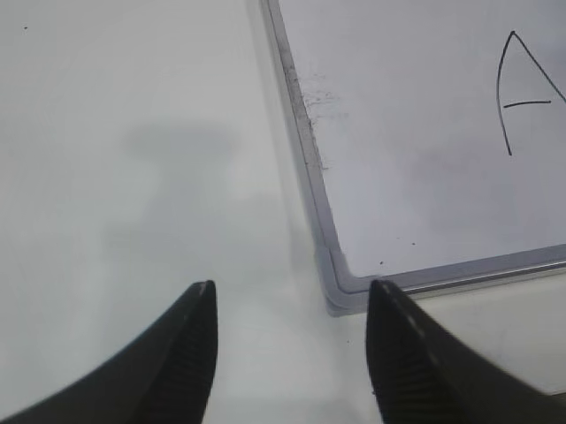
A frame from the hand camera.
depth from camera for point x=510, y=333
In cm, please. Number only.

28.8

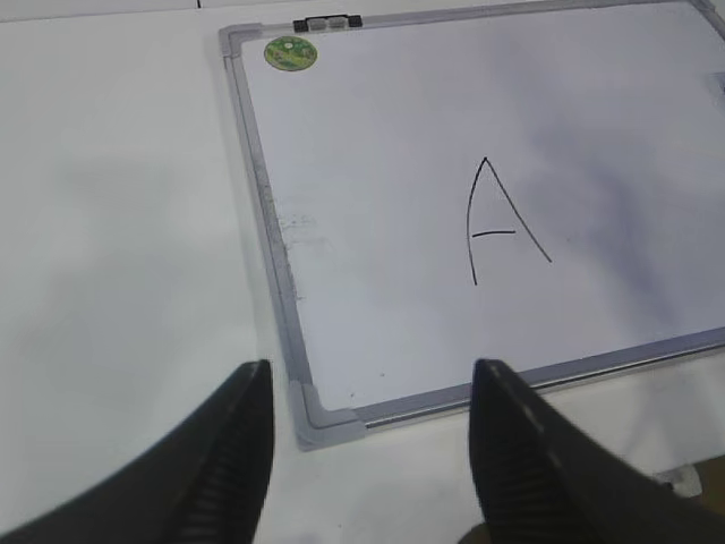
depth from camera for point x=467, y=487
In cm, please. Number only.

38.0

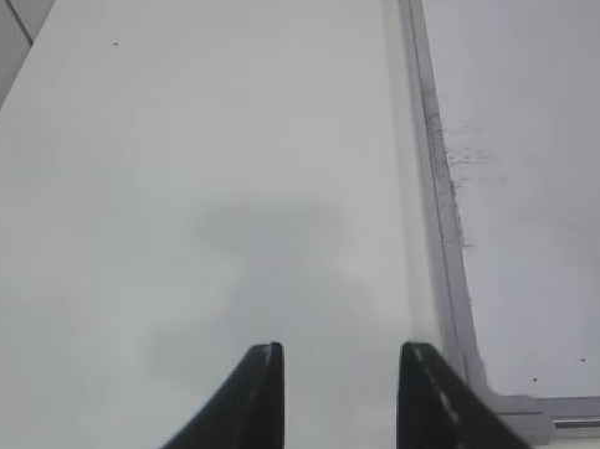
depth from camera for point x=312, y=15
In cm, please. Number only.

54.2

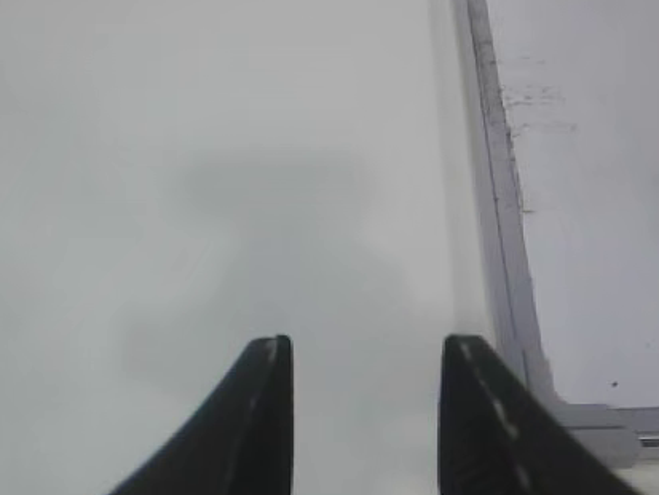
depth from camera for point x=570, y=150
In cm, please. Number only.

37.8

